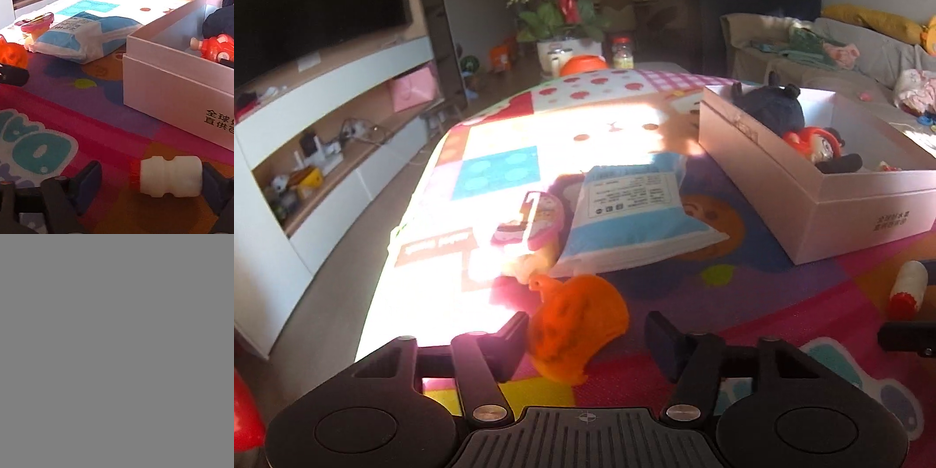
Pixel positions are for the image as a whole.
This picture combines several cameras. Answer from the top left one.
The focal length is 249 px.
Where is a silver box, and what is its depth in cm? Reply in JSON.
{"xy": [212, 99], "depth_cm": 17.1}
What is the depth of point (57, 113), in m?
0.213
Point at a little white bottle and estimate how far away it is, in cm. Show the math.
Pixel: (168, 177)
Endpoints: (165, 159), (166, 193)
Size in the image = sqrt((166 - 165)**2 + (193 - 159)**2) = 34 px
Real size ~ 2.0 cm
Depth = focal length * real size / size in the image = 249 * 2.0 / 34 = 14.6 cm
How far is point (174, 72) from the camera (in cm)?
17.7
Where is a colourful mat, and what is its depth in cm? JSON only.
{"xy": [11, 145], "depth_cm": 17.8}
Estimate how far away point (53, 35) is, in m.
0.249
